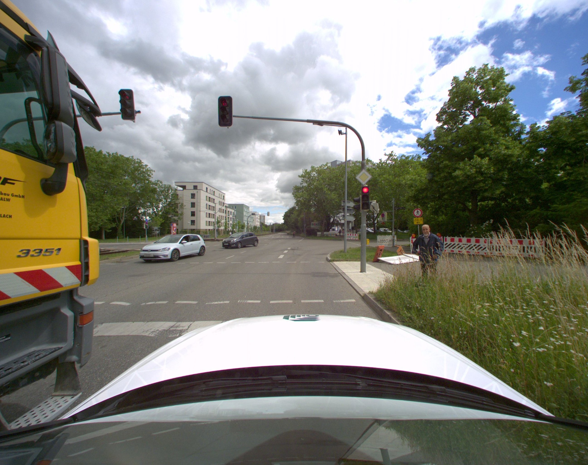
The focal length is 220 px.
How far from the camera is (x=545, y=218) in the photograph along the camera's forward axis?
13339mm

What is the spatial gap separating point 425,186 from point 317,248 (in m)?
9.19

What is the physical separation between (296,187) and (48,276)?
43.5 meters

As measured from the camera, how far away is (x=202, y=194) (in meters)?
73.2

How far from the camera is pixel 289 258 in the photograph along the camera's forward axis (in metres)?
12.4

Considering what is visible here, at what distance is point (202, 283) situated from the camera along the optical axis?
6.68 m

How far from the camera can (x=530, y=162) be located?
48.2 feet

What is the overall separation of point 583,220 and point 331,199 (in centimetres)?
3144

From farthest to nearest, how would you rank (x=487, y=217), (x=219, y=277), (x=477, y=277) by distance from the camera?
(x=487, y=217) > (x=219, y=277) > (x=477, y=277)

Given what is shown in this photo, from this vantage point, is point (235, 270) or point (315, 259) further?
point (315, 259)

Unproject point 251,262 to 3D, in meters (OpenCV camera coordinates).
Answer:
(-2.35, 1.53, 11.05)

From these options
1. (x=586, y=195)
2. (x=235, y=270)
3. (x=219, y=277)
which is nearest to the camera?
(x=219, y=277)

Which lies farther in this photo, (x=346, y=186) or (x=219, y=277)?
(x=346, y=186)

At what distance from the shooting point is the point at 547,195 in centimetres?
1175

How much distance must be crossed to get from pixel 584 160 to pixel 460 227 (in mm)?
6672

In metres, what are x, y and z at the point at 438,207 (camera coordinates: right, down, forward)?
(12.27, -2.05, 19.25)

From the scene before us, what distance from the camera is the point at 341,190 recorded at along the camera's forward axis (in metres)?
41.9

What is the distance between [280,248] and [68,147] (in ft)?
58.4

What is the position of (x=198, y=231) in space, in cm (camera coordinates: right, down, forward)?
(-3034, -7, 6674)

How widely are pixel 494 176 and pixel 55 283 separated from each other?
20.6m

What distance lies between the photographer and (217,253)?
1556 centimetres

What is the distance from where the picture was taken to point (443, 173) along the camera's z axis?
14.0 m

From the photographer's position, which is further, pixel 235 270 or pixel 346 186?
pixel 346 186
